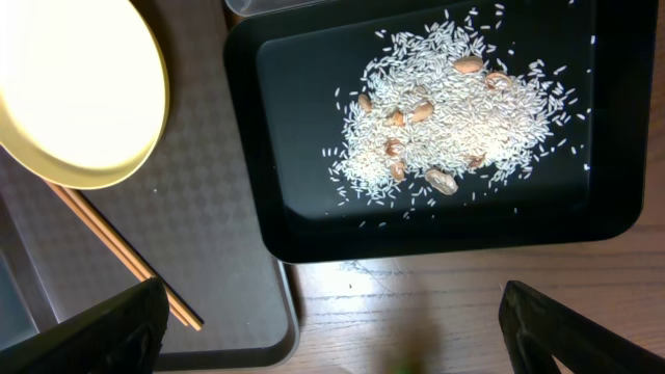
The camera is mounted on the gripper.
**Is the black tray near (298, 53) within 1 inch of the gripper's line of approach? Answer yes or no.**
No

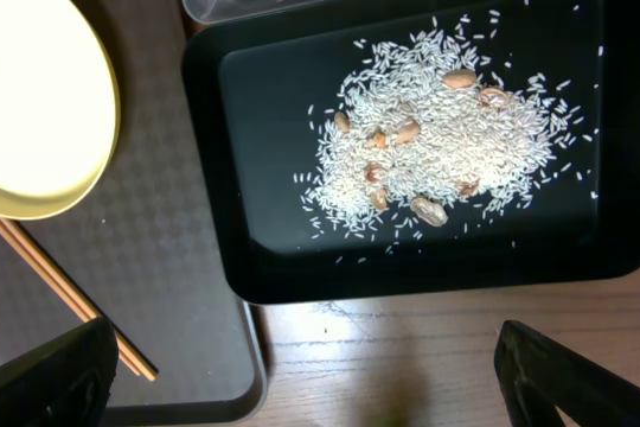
**Is the black tray near (269, 63) within 1 inch of the gripper's line of approach? Answer yes or no.**
No

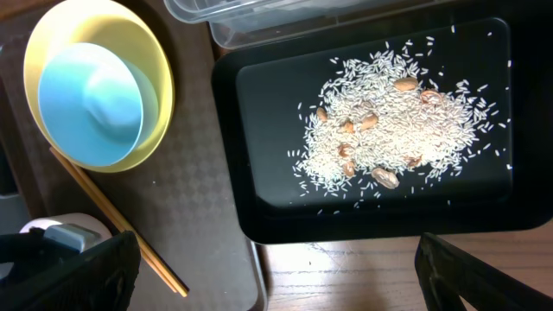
**Is the black tray near (270, 77) within 0.58 inches of the gripper's line of approach? Answer yes or no.**
No

